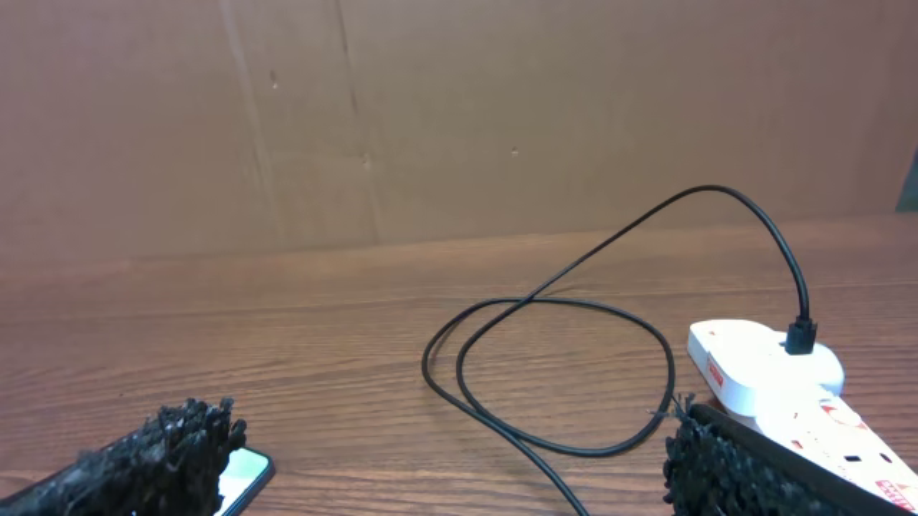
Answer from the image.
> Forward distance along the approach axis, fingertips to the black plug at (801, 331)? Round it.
That'd be 6 in.
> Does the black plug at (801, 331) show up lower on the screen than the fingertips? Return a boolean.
False.
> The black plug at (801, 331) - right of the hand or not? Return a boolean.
true
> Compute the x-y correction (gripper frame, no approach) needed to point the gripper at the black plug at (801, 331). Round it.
The gripper should go 8 in right and 3 in down.
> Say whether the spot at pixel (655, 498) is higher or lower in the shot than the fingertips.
In the shot, the spot at pixel (655, 498) appears lower than the fingertips.
